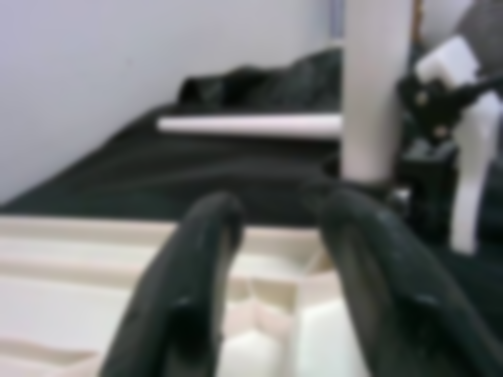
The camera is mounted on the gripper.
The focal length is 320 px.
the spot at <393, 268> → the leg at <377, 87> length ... 16 cm.
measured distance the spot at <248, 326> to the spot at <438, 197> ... 14 cm.
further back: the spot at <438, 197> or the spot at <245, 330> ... The spot at <245, 330>.
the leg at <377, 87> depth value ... 19 cm.
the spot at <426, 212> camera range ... 19 cm.
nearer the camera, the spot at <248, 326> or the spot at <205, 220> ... The spot at <205, 220>.
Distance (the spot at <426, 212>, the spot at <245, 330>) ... 13 cm.
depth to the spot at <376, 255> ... 6 cm.
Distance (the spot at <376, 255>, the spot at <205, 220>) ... 4 cm.
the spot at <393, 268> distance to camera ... 6 cm.
